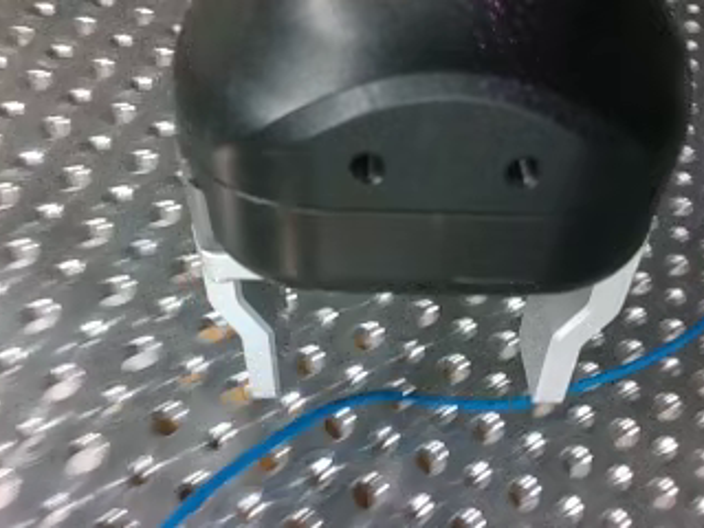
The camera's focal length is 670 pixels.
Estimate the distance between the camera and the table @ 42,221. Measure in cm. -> 19.6 cm.
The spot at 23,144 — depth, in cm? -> 20.5 cm.
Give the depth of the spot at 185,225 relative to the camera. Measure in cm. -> 20.3 cm.
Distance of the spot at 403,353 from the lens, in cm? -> 19.8 cm.
